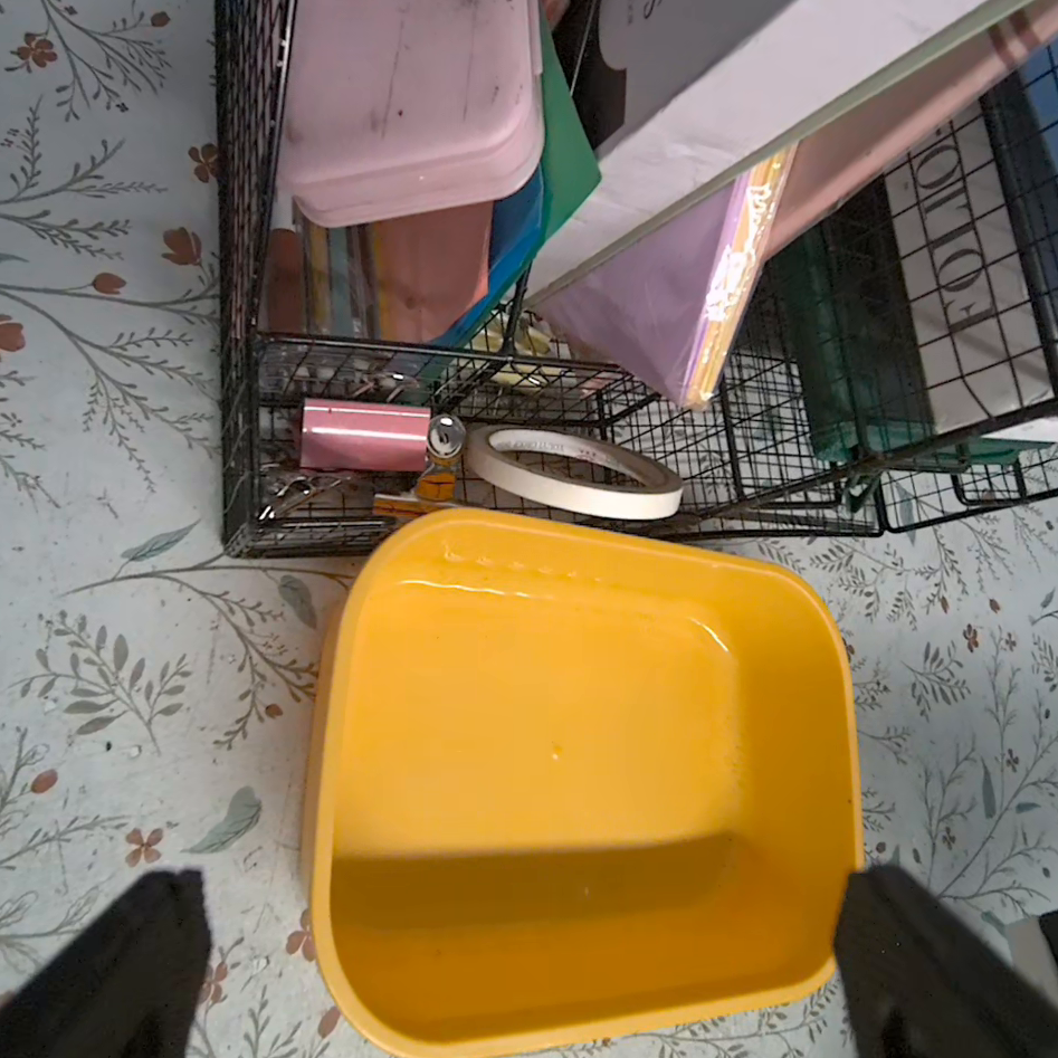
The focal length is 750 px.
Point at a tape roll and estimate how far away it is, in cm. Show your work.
Position in the image: (642, 501)
Edges: (466, 450), (682, 497)
Span in the image = sqrt((682 - 466)^2 + (497 - 450)^2) = 221 px
Real span ≈ 8.6 cm
Depth = focal length * real span / span in the image = 750 * 8.6 / 221 = 29.2 cm
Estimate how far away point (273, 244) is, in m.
0.288
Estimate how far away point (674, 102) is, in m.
0.203
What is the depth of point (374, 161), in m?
0.226
